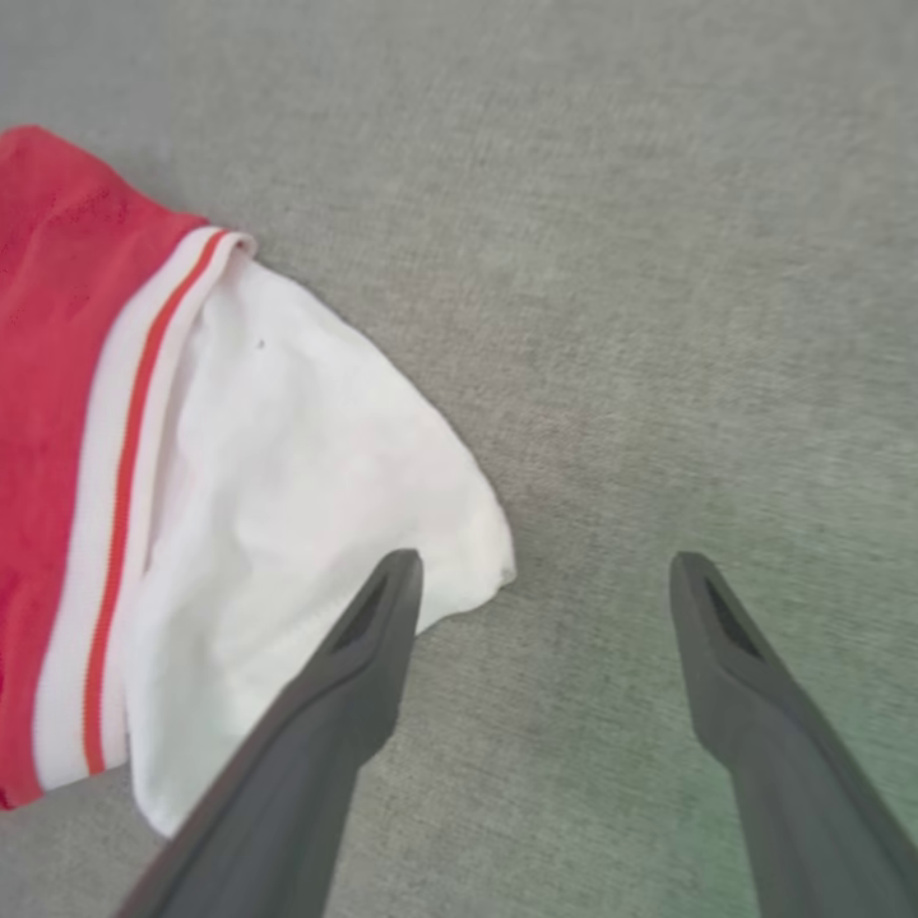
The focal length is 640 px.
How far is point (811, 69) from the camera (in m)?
0.159
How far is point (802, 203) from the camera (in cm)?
14.9
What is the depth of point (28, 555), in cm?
14.3
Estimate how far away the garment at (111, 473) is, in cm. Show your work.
Real size ~ 15.2 cm
Edges: (104, 165), (119, 763)
Size in pixels = sqrt((119 - 104)**2 + (763 - 165)**2) = 598 px
Distance = focal length * real size / size in pixels = 640 * 15.2 / 598 = 16.3 cm
